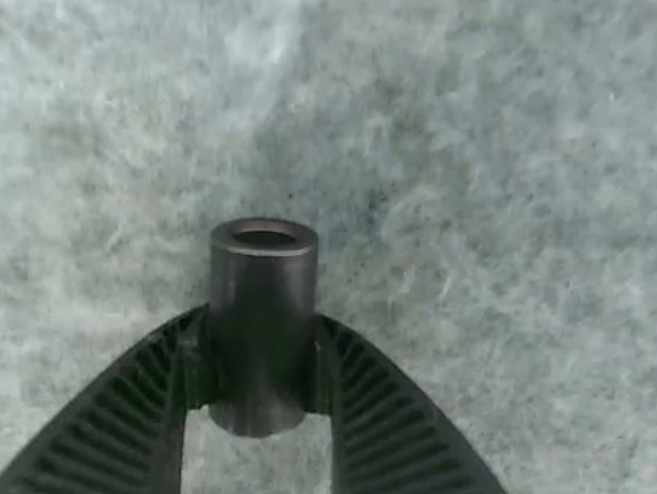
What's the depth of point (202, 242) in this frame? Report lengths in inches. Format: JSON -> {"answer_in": 4.8}
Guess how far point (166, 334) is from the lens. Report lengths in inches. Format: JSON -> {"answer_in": 4.4}
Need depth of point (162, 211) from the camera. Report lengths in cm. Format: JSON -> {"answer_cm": 12.1}
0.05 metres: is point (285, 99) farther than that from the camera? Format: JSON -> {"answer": true}
